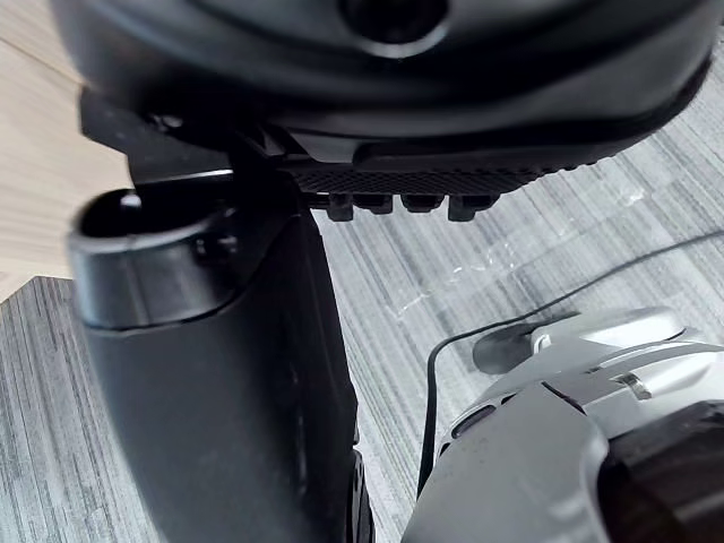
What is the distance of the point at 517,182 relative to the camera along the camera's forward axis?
0.280 ft

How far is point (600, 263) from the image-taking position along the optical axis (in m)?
0.557

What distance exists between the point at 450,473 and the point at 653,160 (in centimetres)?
67.9

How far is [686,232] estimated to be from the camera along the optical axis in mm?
526

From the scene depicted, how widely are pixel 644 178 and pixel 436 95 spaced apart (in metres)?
0.671

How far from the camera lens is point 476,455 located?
9.1cm

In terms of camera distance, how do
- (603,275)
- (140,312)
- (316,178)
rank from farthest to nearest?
(603,275), (316,178), (140,312)

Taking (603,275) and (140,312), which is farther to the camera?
(603,275)

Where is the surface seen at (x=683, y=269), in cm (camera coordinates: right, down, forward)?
(48.5, -1.2, 52.2)

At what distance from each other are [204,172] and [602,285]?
64.4 centimetres

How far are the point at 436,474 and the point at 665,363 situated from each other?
93 mm

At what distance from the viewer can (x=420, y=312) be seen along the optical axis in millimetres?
643

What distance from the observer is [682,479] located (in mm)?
66

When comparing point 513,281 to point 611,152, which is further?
point 513,281

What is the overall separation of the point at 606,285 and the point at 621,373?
1.706ft

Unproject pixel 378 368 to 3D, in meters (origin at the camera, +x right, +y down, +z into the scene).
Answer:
(0.018, 0.176, 0.660)

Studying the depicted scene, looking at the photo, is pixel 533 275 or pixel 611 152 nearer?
pixel 611 152

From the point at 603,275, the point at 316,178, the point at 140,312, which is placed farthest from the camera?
the point at 603,275

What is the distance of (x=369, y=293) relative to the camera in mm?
679

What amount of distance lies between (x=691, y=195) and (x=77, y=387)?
4.575ft

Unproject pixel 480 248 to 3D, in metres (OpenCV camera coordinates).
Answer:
(0.201, -0.052, 0.619)

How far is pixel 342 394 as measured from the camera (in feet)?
0.255

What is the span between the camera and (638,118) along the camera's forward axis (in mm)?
65
